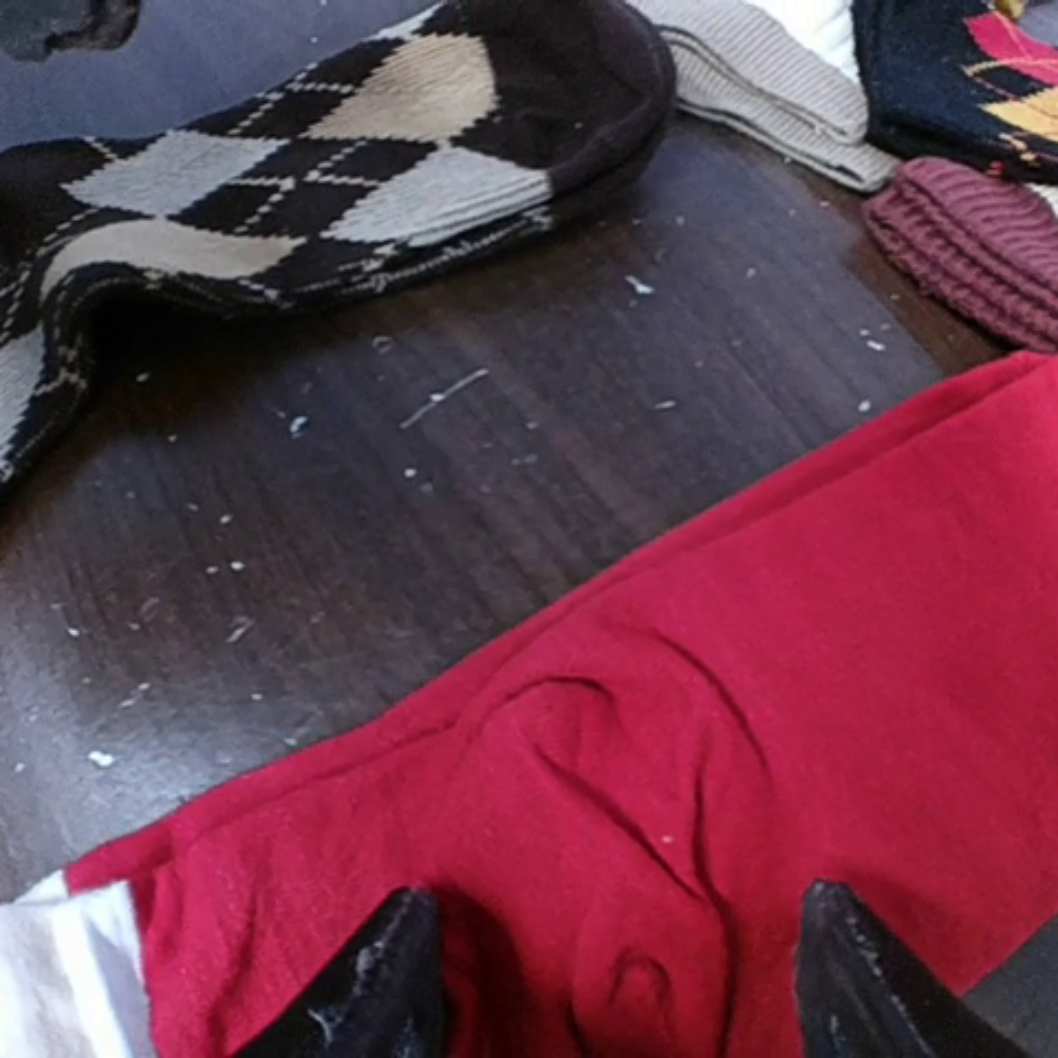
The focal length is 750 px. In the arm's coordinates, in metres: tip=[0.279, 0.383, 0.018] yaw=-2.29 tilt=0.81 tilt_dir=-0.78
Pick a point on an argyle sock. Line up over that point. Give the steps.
Argyle sock: pixel (490, 120)
Where the gripper would land: (621, 926)
Error right in the image ≈ -0.024 m
Error up in the image ≈ 0.149 m
Image right, in the arm's axes = (cos(yaw), sin(yaw)) = (cos(-2.29), sin(-2.29)) = (-0.659, -0.752)
Image up, in the arm's axes = (-sin(yaw), cos(yaw)) = (0.752, -0.659)
Move = error right · image right + error up · image up = -0.024 · (-0.659, -0.752) + 0.149 · (0.752, -0.659) = (0.128, -0.080) m
New position = tip + move = (0.279, 0.383) + (0.128, -0.080) = (0.407, 0.303) m
Distance to move = √(0.128² + (-0.080)²) = 0.151 m
Lined up before moving (within 0.02 m)? 0.151 ≥ 0.02, so no
